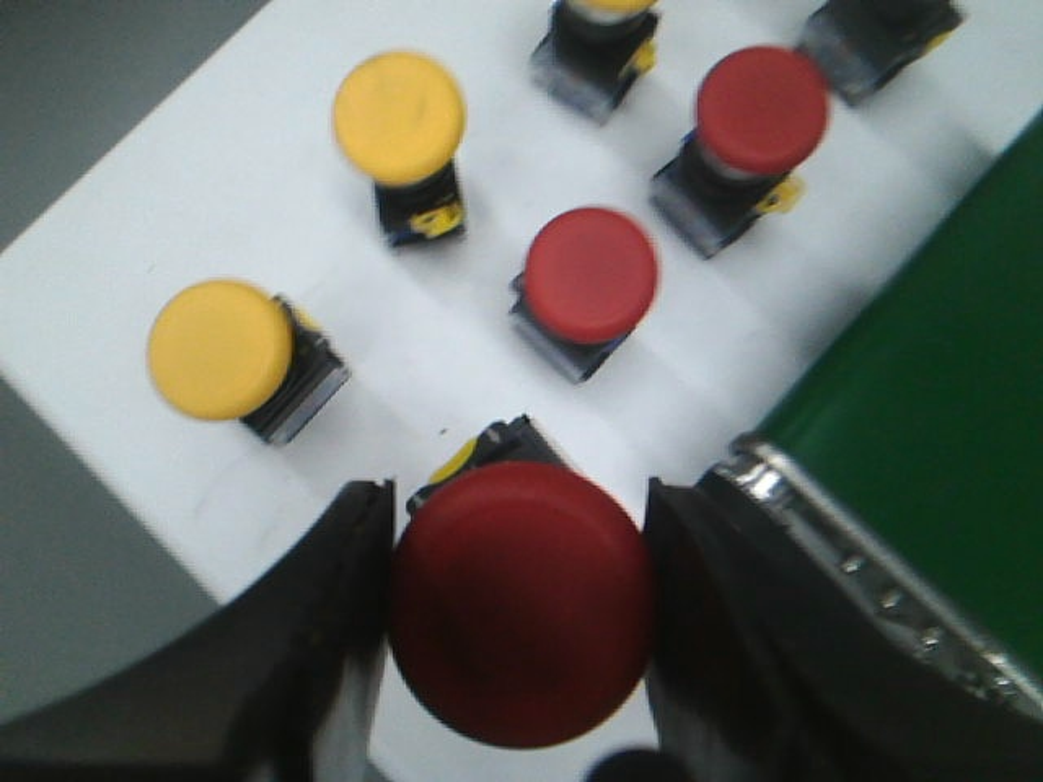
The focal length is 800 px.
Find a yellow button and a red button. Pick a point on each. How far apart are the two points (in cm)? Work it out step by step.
Yellow button: at (222, 338), depth ≈ 21.4 cm
Red button: at (592, 269), depth ≈ 21.9 cm
Gap across the image ≈ 10.1 cm
Depth gap = 21.9 - 21.4 = 0.5 cm
Distance = √(gap across the image² + depth gap²) = √(10.1² + 0.5²) = 10.1 cm
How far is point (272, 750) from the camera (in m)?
0.062
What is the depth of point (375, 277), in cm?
29.4
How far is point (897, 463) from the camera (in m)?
0.216
